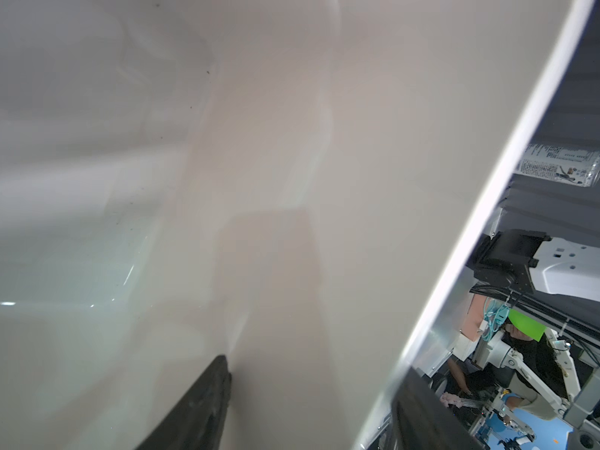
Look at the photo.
(1) Which is closer to where the photo was taken from, the surface at (63,123) or the surface at (519,305)?
Solution: The surface at (63,123).
(2) Which is closer to where the photo was taken from, the surface at (578,434) or the surface at (401,384)?
Solution: The surface at (401,384).
(3) Which is closer to where the photo was taken from, the surface at (131,189) or the surface at (236,414)?
Solution: The surface at (236,414).
(4) Is the gap between the camera and the surface at (170,48) smaller than 0.2 metres?
Solution: Yes.
(5) What distance is there between the surface at (236,414) and the surface at (578,434)?
Solution: 1.000 metres.
(6) Straight-line distance, the surface at (63,123) to the surface at (519,305)?
Solution: 0.935 metres.
(7) Using depth, how far is the surface at (170,48) from the surface at (131,189)?
Solution: 0.084 metres.
